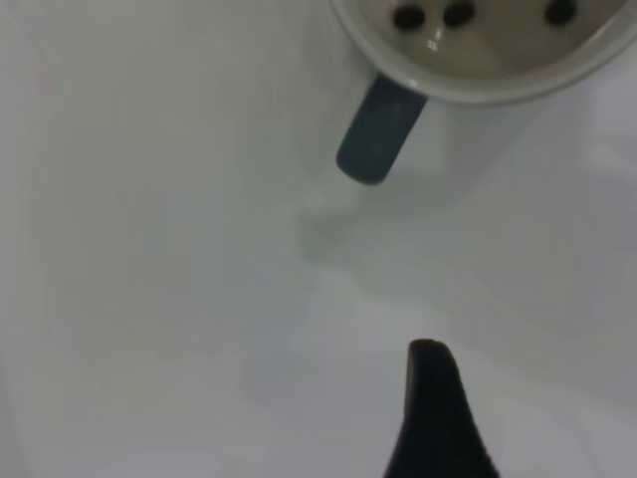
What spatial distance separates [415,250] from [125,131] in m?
0.141

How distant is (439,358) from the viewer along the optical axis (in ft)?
0.380

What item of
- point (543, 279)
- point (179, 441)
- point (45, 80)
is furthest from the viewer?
point (179, 441)

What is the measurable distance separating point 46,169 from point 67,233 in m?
0.032

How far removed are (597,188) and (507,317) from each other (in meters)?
0.066

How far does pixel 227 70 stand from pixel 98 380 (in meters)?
0.184

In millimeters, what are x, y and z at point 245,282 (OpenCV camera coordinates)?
(-38, 17, 290)

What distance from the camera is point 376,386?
11.57 inches

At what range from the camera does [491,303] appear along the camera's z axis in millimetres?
266

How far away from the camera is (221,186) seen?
27.6cm

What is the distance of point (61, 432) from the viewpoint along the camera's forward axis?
35.2 centimetres

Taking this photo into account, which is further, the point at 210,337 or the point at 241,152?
the point at 210,337

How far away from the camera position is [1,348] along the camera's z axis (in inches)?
13.36

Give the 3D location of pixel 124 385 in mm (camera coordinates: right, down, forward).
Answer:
(-107, 75, 329)

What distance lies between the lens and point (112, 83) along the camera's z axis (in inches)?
10.70

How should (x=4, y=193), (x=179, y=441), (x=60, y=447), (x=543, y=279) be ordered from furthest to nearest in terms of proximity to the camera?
1. (x=60, y=447)
2. (x=179, y=441)
3. (x=4, y=193)
4. (x=543, y=279)

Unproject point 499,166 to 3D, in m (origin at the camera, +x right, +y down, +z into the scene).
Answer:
(0.070, -0.032, 0.246)

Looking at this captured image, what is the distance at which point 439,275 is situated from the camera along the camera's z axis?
10.51 inches

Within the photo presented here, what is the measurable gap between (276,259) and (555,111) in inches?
5.26

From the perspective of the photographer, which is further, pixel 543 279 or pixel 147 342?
pixel 147 342

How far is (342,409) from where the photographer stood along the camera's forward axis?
0.303 meters

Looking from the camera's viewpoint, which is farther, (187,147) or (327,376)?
(327,376)

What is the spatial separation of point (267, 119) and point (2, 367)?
215mm
